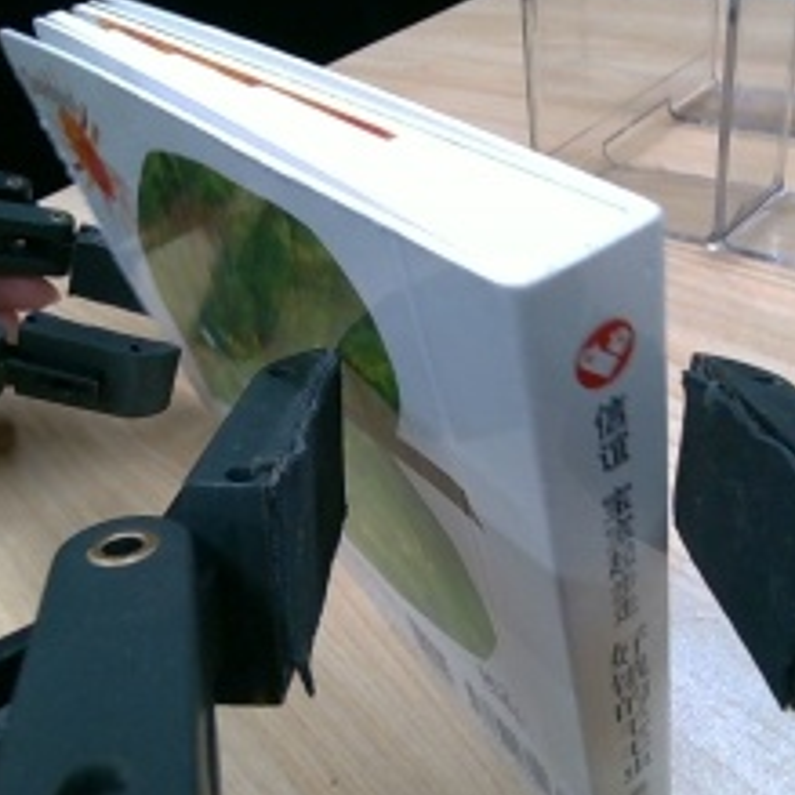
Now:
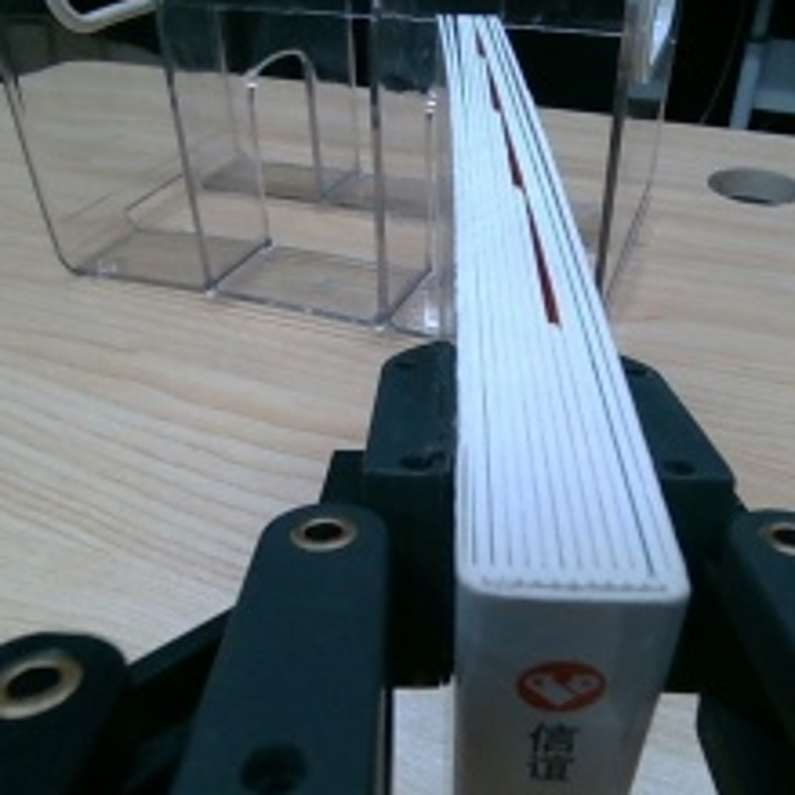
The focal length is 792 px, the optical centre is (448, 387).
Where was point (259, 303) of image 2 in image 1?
[774, 263]
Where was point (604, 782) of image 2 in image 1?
on the gripper
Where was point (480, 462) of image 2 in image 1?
moved
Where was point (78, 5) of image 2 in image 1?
out of view
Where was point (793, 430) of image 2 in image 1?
out of view
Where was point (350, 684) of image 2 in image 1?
on the gripper
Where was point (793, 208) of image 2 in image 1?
out of view
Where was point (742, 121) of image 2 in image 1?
out of view
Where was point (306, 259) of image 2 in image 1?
out of view
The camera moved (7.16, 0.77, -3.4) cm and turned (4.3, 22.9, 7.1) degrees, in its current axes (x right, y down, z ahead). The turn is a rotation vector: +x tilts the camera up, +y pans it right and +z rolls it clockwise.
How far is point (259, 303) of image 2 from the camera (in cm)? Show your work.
Match in image 1: (774, 263)
Lens distortion: small
With the camera's turn undone = (774, 263) rotated by (-4.3, -22.9, -7.1) degrees = (427, 313)
Disparity in x = 427 - 259 = 168 px
Pixels from centre = 427 - 448 = -21 px
Depth = (focal length * move right - pixels from centre * move ahead) / disparity = (792 * 7.16 - (-21) * (-3.4)) / 168 = (5670.72 - 71.4) / 168 = 5599.32 / 168 = 33.3 cm
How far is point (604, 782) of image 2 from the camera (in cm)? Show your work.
Match in image 1: it moves with the camera, so can't triangulate
Estimated depth: about 7.7 cm
